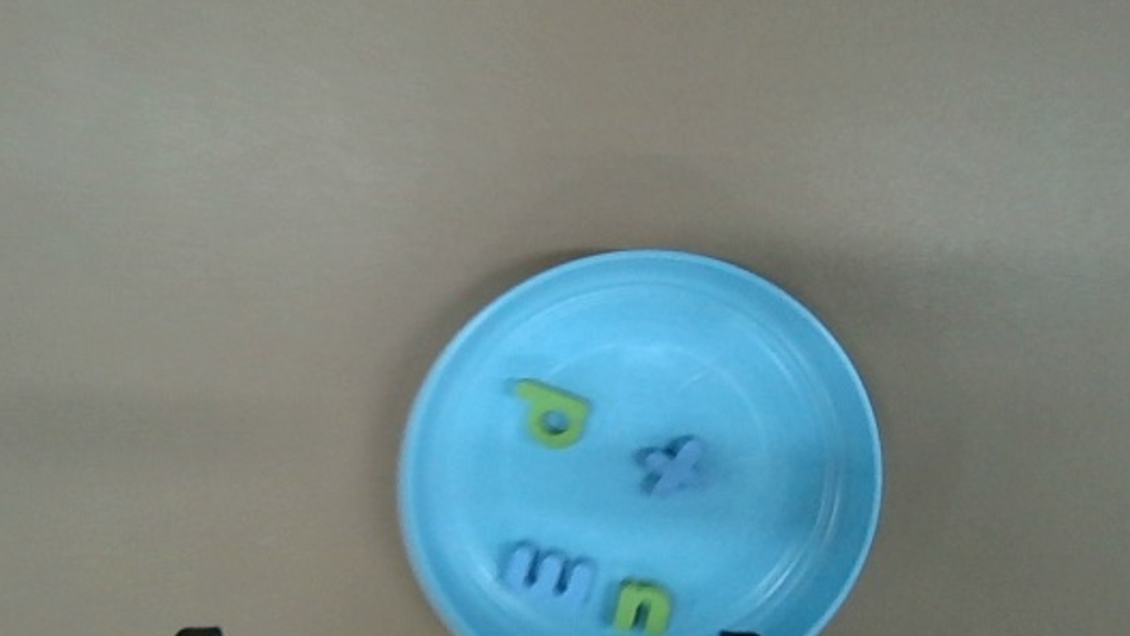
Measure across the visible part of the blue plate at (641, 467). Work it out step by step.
True size ≈ 19.9 cm
Opposite edges: (400, 481), (879, 481)
Size in the image = 879 - 400 = 479 px
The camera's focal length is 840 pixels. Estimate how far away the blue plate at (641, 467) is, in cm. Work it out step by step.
Depth = focal length * true size / size in the image = 840 * 19.9 / 479 = 34.9 cm
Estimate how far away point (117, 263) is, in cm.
35.7
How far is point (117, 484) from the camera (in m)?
0.38
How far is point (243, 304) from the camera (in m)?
0.36
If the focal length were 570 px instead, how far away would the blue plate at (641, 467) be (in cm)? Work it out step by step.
Depth = focal length * true size / size in the image = 570 * 19.9 / 479 = 23.7 cm
